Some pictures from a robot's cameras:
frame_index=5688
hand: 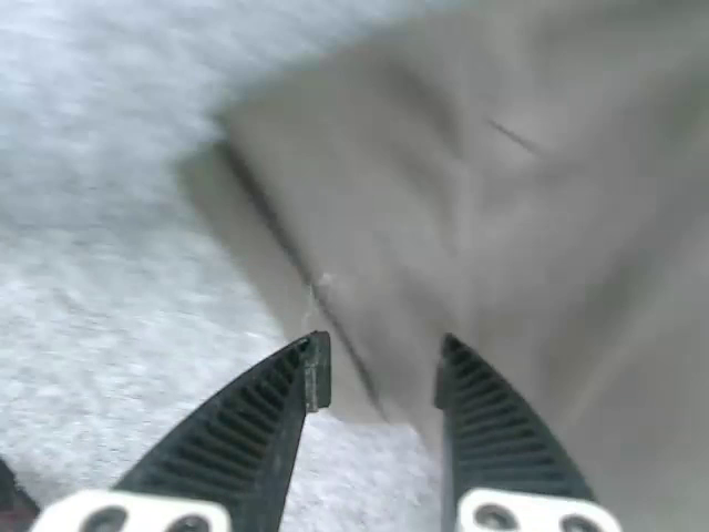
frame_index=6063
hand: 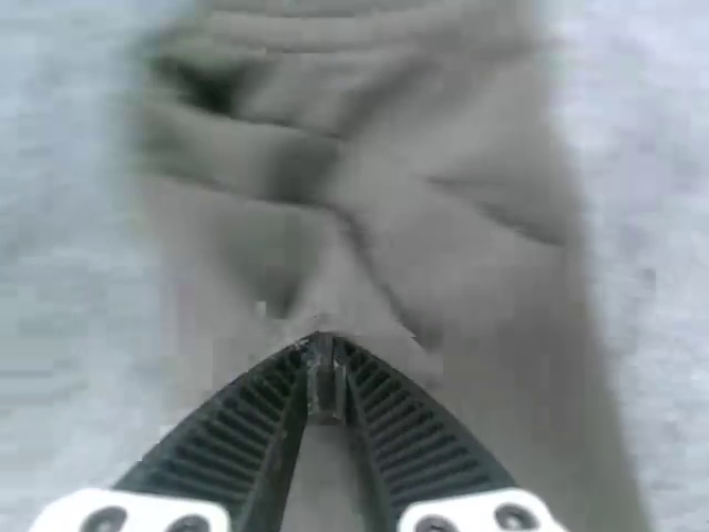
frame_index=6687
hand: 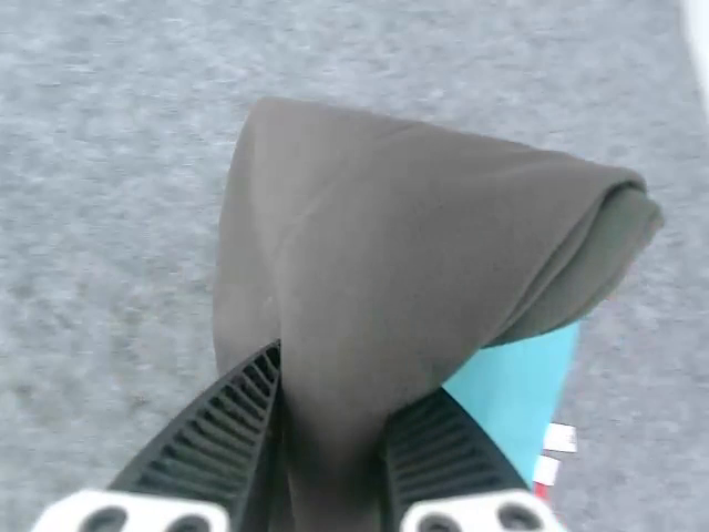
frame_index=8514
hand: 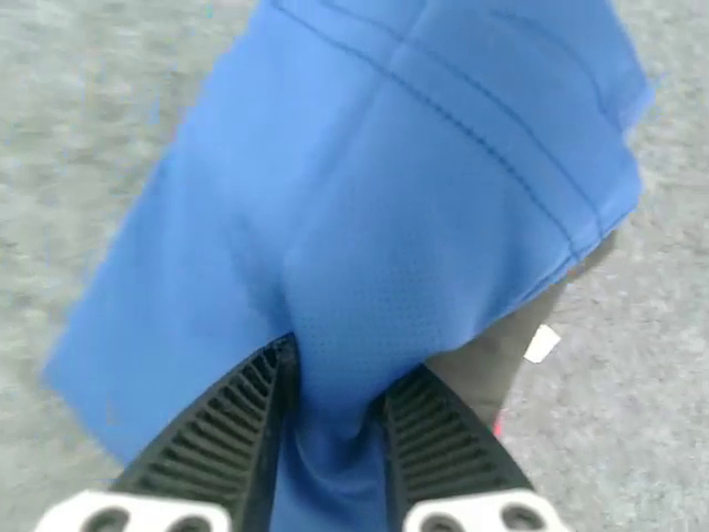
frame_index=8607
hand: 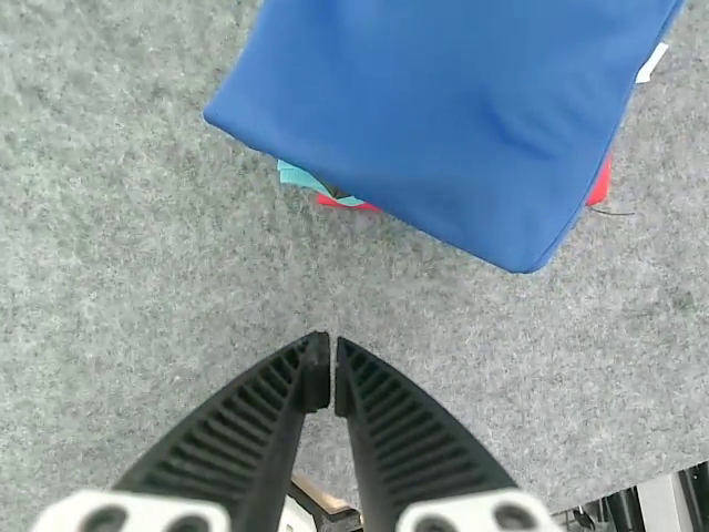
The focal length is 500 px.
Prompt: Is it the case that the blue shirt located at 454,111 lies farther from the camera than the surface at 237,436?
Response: yes

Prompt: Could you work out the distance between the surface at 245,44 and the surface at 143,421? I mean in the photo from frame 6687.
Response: Around 23.4cm, point to point.

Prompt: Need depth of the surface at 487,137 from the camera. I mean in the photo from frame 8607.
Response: About 18.8cm from the camera.

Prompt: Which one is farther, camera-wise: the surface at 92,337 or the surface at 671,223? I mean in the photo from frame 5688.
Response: the surface at 92,337

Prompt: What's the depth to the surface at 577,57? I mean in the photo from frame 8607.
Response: I'd say 18.1cm.

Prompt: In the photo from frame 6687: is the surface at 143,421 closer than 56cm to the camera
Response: yes

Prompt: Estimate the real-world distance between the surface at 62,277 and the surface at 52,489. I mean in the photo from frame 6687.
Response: Close to 10.3cm.

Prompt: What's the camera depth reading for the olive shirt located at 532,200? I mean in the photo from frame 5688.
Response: Roughly 15.4cm from the viewpoint.

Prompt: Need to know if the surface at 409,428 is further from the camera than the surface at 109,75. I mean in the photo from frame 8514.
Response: no

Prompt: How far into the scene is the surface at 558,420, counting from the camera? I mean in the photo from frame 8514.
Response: I'd estimate 28.6cm.

